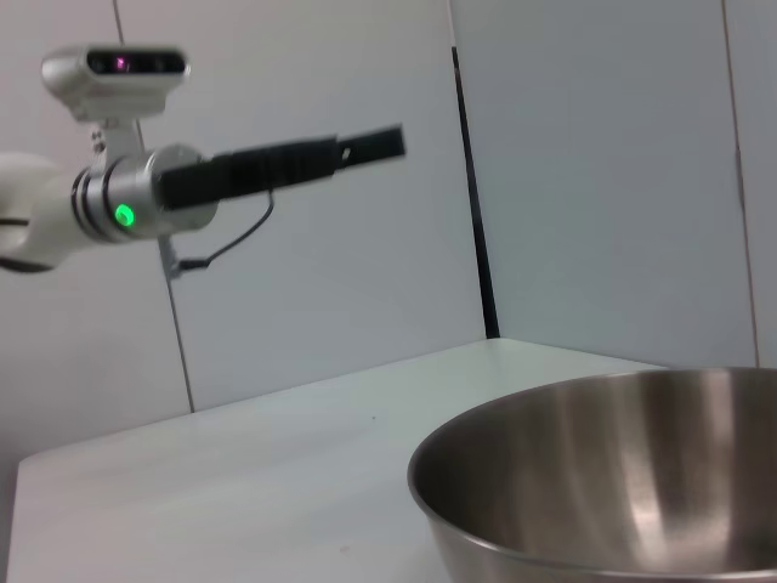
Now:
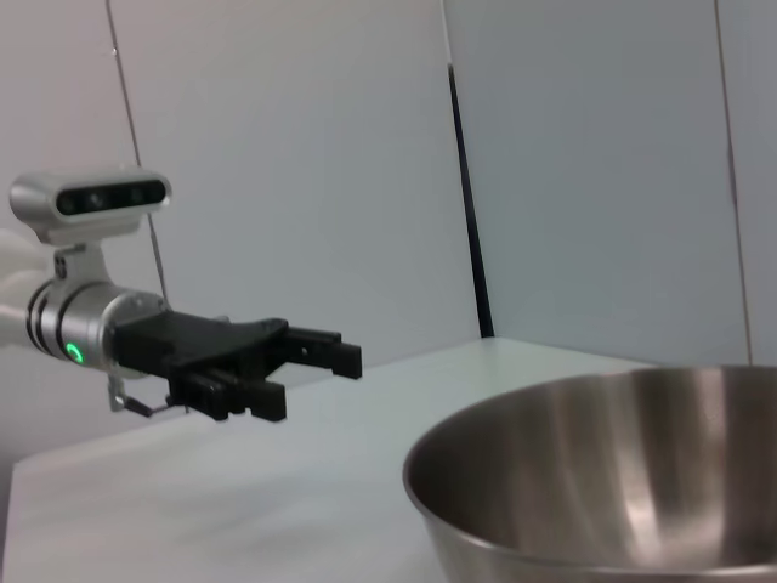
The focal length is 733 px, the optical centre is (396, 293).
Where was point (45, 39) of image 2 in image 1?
[53, 36]
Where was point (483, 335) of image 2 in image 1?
[488, 336]
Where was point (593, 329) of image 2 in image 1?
[598, 330]
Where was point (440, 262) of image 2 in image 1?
[445, 262]
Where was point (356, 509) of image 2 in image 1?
[360, 509]
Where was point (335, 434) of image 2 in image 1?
[340, 433]
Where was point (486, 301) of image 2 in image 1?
[491, 301]
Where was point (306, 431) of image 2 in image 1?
[310, 430]
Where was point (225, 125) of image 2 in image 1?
[231, 123]
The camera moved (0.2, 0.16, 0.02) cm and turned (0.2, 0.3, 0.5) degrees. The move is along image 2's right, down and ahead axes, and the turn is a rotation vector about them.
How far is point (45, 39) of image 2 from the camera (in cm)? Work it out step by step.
Match in image 1: (53, 36)
Lens distortion: small
Without the rotation = (53, 36) rotated by (-0.2, -0.3, -0.5) degrees = (47, 41)
Disparity in x = 47 - 45 = 2 px, too small to triangulate
Depth by eye ≈ 75.8 cm
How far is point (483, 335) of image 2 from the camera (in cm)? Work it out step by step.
Match in image 1: (488, 336)
Lens distortion: small
Without the rotation = (488, 336) rotated by (-0.2, -0.3, -0.5) degrees = (485, 338)
Disparity in y = 338 - 335 = 3 px, too small to triangulate
Depth by eye ≈ 102.1 cm
